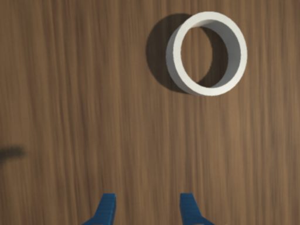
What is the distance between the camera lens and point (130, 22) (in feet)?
0.770

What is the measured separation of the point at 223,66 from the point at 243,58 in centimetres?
2.7

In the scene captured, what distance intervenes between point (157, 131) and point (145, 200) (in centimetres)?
8.5

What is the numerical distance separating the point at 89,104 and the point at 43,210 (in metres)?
0.123

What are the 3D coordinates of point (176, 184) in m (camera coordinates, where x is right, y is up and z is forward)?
(0.032, -0.090, 0.262)

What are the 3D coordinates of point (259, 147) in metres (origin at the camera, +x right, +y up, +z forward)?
(0.151, -0.048, 0.290)

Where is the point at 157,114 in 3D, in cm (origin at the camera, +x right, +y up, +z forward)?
(0.9, -0.2, 25.0)

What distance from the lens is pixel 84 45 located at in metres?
0.224

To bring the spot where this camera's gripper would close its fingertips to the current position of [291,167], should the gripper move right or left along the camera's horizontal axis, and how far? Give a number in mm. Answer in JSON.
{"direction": "right", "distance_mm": 208}

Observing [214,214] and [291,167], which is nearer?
[214,214]

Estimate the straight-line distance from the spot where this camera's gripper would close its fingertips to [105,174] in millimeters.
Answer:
115

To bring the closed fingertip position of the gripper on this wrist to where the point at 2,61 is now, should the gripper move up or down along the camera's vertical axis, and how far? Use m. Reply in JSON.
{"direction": "up", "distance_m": 0.106}

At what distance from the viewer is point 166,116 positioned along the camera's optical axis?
0.253 m

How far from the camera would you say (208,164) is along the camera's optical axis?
10.71 inches

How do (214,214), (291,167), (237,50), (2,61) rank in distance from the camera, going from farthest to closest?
(291,167) → (214,214) → (237,50) → (2,61)

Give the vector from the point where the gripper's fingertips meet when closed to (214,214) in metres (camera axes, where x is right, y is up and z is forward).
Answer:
(0.086, -0.079, 0.143)

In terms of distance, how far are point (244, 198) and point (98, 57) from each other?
0.265 meters

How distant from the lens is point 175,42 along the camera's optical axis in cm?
22.4

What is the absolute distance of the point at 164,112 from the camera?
252 millimetres

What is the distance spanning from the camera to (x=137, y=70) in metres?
0.240

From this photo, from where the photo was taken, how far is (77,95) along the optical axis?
0.226 m

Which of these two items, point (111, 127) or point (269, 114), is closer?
point (111, 127)

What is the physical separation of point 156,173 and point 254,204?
6.04 inches

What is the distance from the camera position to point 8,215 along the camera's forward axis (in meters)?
0.216

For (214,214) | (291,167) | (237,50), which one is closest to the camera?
(237,50)

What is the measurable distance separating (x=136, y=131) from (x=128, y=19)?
0.416ft
